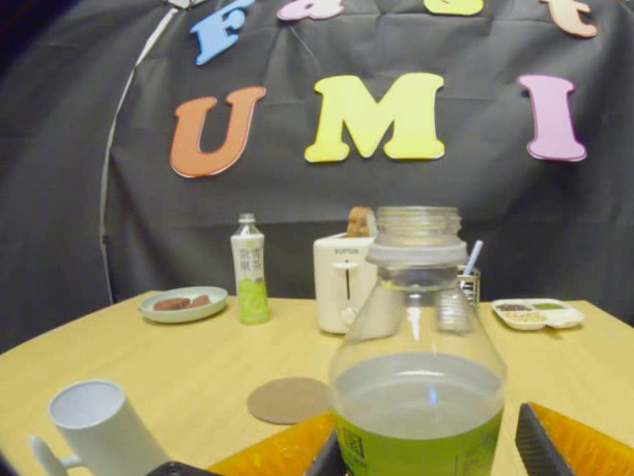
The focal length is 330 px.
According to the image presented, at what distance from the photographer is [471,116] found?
2.330 ft

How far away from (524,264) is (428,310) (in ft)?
2.317

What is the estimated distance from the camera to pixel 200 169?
903 millimetres

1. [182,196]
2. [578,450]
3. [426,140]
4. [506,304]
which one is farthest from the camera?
[182,196]

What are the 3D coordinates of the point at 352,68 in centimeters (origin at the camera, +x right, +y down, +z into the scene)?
(4.8, -53.4, 81.2)

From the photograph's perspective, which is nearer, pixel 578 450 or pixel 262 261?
pixel 578 450

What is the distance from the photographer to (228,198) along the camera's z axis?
874 mm

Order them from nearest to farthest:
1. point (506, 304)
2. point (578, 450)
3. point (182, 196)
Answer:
point (578, 450)
point (506, 304)
point (182, 196)

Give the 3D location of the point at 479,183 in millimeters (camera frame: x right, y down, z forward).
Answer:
(360, -154, 694)

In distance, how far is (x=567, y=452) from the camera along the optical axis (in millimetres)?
65

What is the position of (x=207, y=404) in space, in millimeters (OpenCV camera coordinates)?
(-131, 183, 294)

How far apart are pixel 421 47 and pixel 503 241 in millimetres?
667

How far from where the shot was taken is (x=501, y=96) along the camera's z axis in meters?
0.689

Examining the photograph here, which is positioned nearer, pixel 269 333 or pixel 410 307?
pixel 410 307

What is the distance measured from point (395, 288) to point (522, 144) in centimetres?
76.6

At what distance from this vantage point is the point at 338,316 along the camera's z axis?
50.3 cm

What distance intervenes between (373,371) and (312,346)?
397 mm

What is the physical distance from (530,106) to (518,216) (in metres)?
0.345

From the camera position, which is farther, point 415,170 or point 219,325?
point 415,170

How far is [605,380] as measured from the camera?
0.230 meters

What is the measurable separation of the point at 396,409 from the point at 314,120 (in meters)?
0.845

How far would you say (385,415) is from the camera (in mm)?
86

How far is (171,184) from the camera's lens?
3.052 feet
